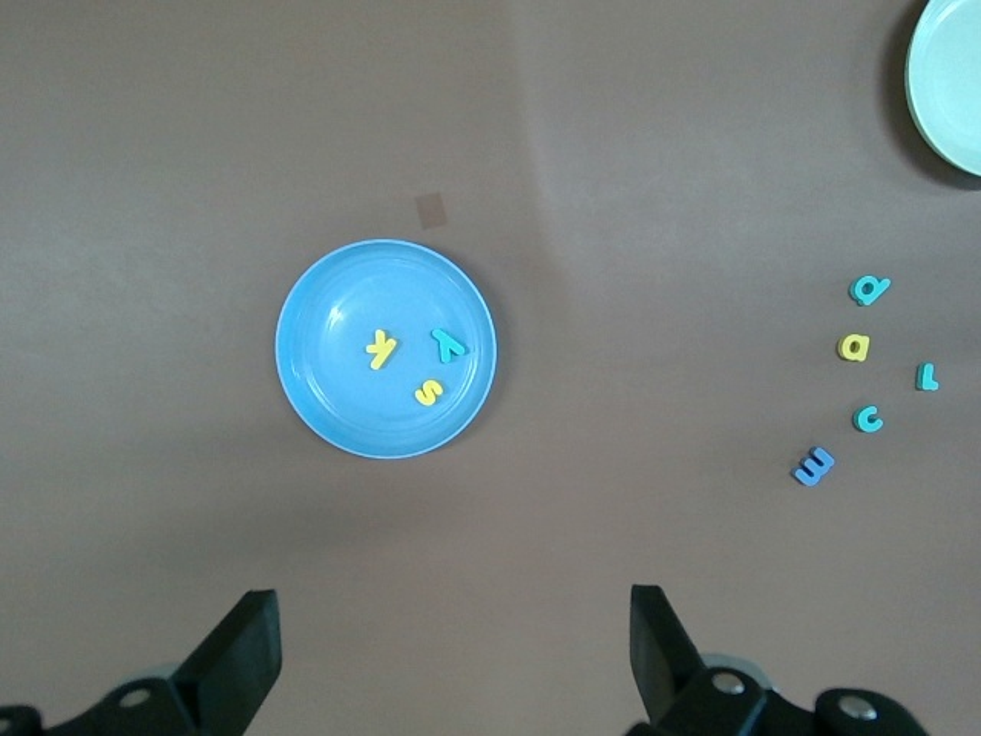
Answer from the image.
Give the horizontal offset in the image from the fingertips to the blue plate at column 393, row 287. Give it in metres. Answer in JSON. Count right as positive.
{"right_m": -0.084}
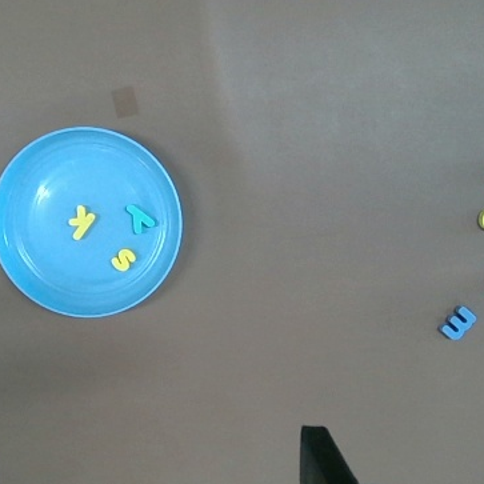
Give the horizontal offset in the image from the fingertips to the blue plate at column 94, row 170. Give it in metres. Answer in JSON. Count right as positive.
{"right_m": -0.084}
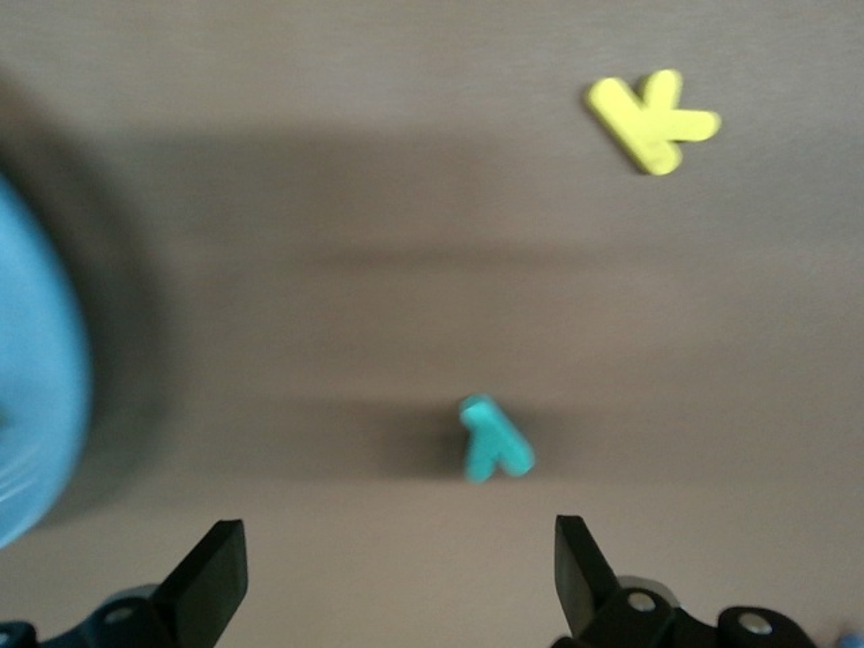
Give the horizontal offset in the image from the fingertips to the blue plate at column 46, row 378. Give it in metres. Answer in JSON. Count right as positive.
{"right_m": -0.126}
